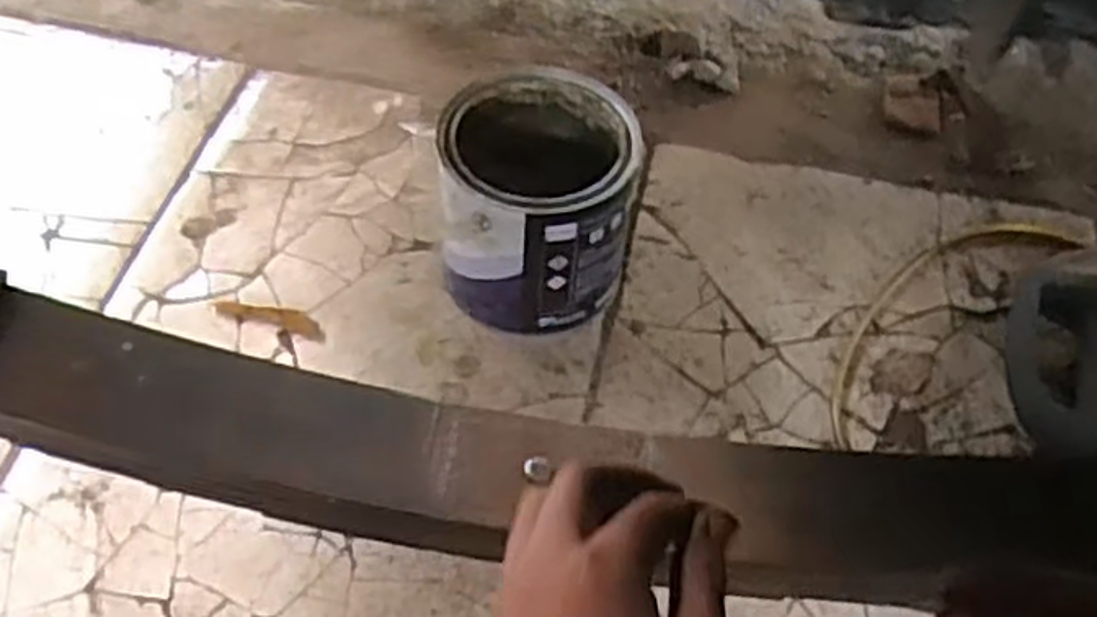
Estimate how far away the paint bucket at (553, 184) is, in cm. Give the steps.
Opposite edges: (540, 68), (540, 334)
Actual span ≈ 21.4 cm
Span in the image = 334 − 68 = 266 px
Focal length ≈ 1040 px
Distance from the camera = focal length × actual span ÷ span in the image = 1040 × 21.4 ÷ 266 = 83.7 cm
